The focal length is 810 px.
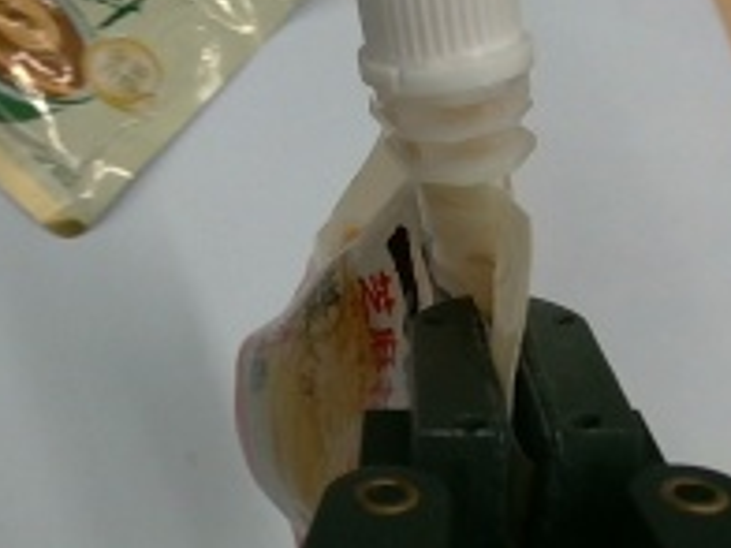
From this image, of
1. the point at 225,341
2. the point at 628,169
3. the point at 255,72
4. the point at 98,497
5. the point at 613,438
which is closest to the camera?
the point at 613,438

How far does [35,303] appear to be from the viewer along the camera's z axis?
292 millimetres

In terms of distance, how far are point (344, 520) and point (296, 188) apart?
0.272 metres

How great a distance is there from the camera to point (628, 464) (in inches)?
2.94

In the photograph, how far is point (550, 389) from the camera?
0.083 m

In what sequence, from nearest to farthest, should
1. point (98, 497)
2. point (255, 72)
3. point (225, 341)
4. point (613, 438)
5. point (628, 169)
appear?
point (613, 438), point (98, 497), point (225, 341), point (255, 72), point (628, 169)

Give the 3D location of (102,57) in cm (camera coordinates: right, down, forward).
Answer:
(-9.6, -7.9, 30.9)

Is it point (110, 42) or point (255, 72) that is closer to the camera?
point (110, 42)

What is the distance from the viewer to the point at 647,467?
7.5 cm

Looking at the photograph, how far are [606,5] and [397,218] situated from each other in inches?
13.30

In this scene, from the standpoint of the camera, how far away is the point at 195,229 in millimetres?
316

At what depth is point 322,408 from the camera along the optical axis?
0.151 meters

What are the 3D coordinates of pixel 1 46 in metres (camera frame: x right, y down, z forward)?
(-0.126, -0.079, 0.294)

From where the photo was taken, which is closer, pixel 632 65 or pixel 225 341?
pixel 225 341

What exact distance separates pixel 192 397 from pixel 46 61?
13.0cm

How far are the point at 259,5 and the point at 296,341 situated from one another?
226mm

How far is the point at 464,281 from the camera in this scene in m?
0.103

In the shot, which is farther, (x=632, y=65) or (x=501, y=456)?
(x=632, y=65)

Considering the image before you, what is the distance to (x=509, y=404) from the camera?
3.53 inches

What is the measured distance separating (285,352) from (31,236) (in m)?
0.173

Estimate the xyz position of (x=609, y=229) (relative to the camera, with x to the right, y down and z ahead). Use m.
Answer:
(0.114, -0.021, 0.372)

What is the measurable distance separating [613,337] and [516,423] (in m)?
0.287

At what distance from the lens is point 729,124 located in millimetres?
411
